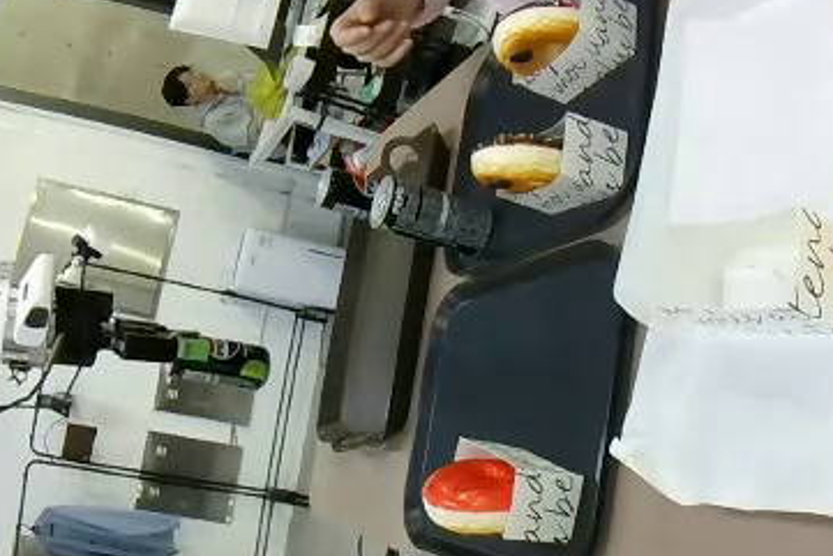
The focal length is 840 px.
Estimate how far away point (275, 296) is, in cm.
418.2
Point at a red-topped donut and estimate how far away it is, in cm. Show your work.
Position in the image: (467, 497)
Edge pixels: (469, 460), (469, 534)
Span in pixels = 534 − 460 = 74 px
True span ≈ 5.6 cm
Depth = focal length × true span / span in pixels = 840 × 5.6 / 74 = 63.6 cm
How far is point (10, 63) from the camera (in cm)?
372.8
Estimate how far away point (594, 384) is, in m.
0.607
